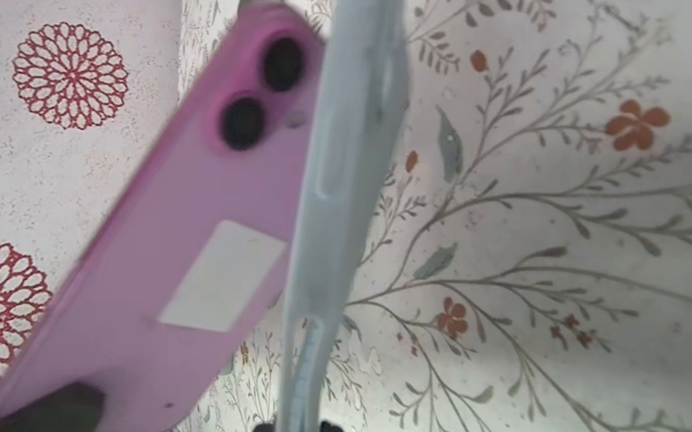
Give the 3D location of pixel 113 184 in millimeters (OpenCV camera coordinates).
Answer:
(-394, -50, 702)

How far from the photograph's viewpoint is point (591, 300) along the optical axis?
0.445 ft

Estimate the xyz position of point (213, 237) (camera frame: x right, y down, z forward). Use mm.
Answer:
(-41, 6, 132)

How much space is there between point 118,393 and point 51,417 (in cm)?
2.3

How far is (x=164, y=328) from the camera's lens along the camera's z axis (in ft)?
0.46

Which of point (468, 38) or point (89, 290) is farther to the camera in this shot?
point (468, 38)

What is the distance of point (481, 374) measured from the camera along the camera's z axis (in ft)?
0.55

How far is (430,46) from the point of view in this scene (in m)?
0.20

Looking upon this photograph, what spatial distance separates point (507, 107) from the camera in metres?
0.16

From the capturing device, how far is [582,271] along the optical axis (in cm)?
13.8

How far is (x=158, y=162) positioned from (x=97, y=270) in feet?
0.12

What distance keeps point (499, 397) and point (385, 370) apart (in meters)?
0.06

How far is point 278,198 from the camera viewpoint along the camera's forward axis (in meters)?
0.14

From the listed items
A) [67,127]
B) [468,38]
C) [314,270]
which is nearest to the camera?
[314,270]

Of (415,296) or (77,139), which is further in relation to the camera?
(77,139)

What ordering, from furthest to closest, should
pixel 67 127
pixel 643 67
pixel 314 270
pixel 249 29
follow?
pixel 67 127 > pixel 643 67 > pixel 249 29 > pixel 314 270

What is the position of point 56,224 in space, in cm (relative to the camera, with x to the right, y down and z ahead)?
(-46.0, 1.2, 65.2)

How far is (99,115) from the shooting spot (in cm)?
69.9

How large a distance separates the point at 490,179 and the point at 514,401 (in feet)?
0.23

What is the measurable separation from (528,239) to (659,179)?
0.133ft

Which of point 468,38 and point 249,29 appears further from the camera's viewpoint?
point 468,38

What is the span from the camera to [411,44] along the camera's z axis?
0.21 meters

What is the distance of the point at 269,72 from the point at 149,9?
0.79 metres
